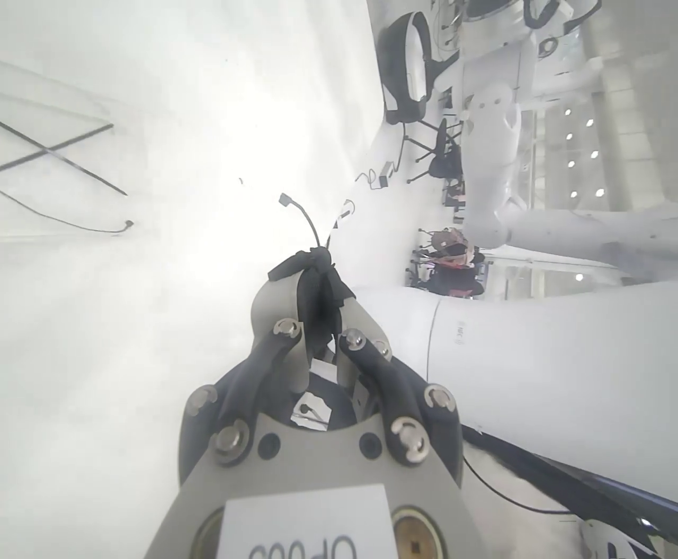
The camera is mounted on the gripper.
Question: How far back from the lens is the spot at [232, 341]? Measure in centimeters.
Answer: 31.6 cm

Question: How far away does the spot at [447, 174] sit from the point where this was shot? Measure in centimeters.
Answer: 297.1 cm

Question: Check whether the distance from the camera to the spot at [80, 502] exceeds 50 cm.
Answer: nope

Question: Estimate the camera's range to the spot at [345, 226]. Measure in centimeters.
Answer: 191.9 cm

